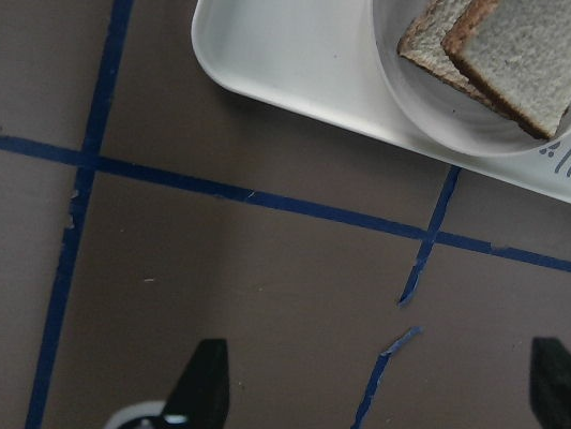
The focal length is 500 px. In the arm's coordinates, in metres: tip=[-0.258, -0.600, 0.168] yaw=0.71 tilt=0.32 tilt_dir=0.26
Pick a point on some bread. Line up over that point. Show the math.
Bread: pixel (534, 32)
Going straight down, the gripper lands at: (276, 193)
Offset right in the image ~ 0.157 m
Offset up in the image ~ 0.101 m
Image right, in the arm's axes = (cos(yaw), sin(yaw)) = (cos(0.71), sin(0.71)) = (0.758, 0.652)
Image up, in the arm's axes = (-sin(yaw), cos(yaw)) = (-0.652, 0.758)
Move = offset right * image right + offset up * image up = 0.157 * (0.758, 0.652) + 0.101 * (-0.652, 0.758) = (0.053, 0.179) m
New position = tip + move = (-0.258, -0.600) + (0.053, 0.179) = (-0.205, -0.421) m
Length of the move = sqrt(0.053**2 + 0.179**2) = 0.187 m
Already lined up (within 0.02 m)? 0.187 >= 0.02, so no
